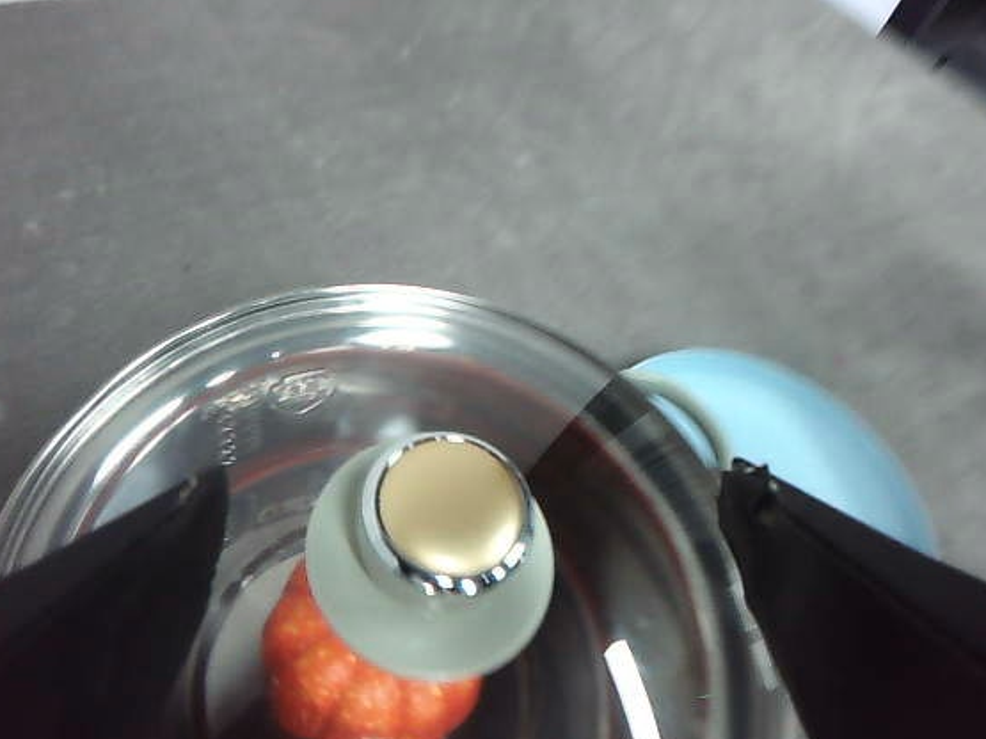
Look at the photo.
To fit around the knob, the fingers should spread 4 centimeters.
